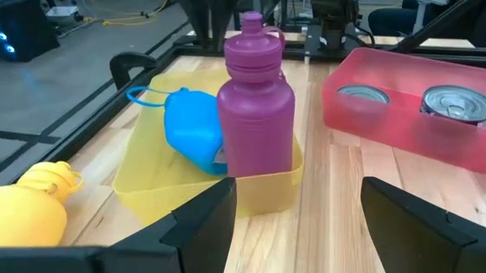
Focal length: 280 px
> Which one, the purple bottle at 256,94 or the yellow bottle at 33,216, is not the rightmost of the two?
The yellow bottle
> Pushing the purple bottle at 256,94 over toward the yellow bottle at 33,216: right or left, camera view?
Left
